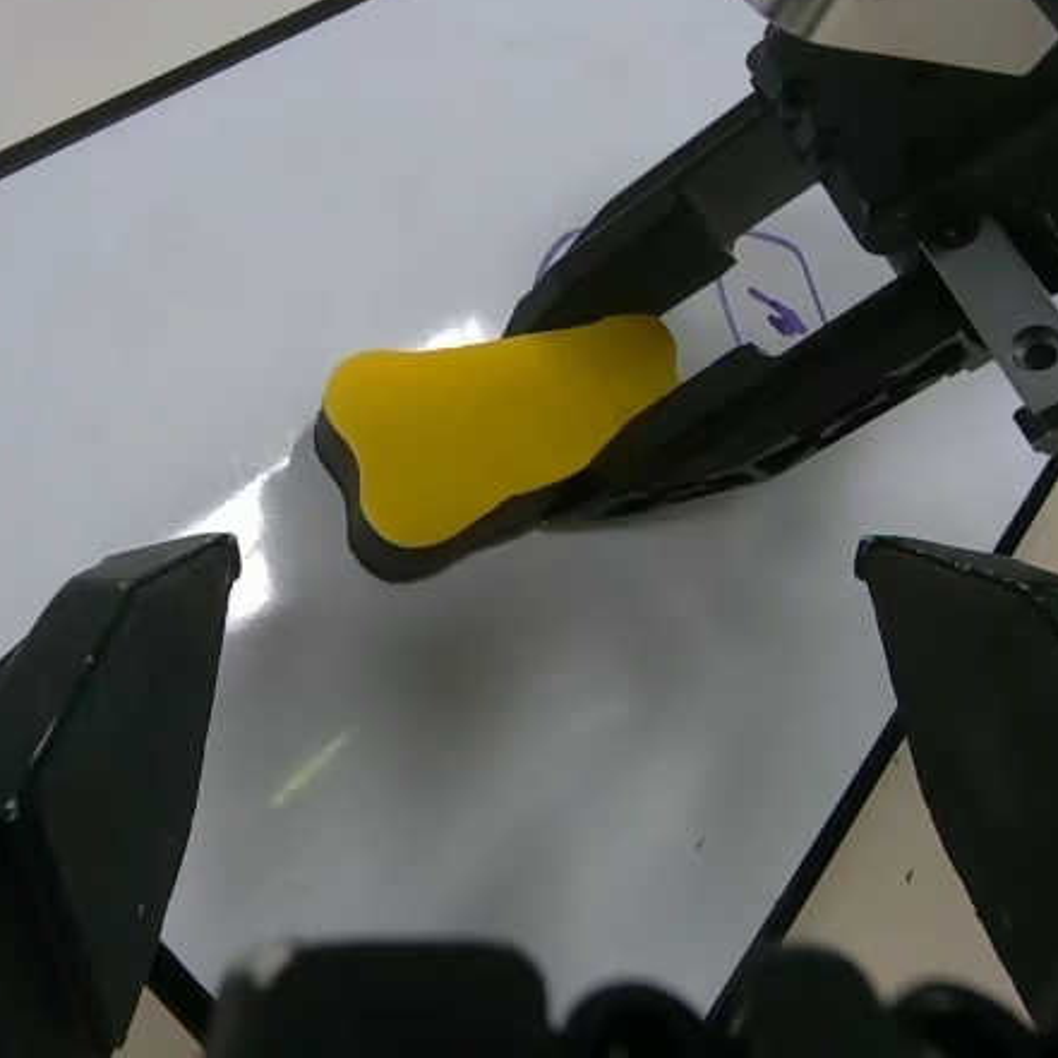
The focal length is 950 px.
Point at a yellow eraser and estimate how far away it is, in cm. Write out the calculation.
Position in the image: (452, 445)
Edge pixels: (488, 344), (514, 534)
Size in pixels = sqrt((514 - 488)**2 + (534 - 344)**2) = 192 px
Physical size ~ 3.1 cm
Depth = focal length * physical size / size in pixels = 950 * 3.1 / 192 = 15.3 cm
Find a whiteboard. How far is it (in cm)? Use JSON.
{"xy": [579, 747], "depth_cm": 16.6}
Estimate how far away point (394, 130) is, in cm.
19.7
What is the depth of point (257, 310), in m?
0.17
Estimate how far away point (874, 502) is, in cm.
21.1
